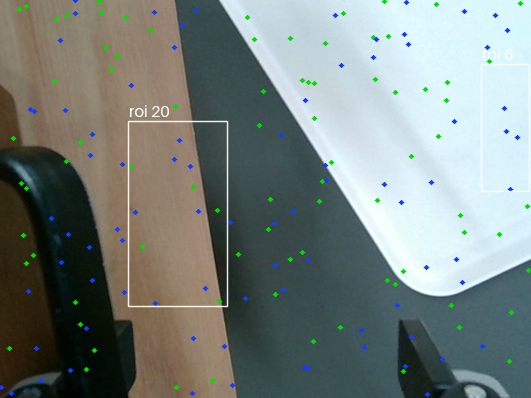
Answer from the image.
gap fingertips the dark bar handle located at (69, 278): 2.8 inches
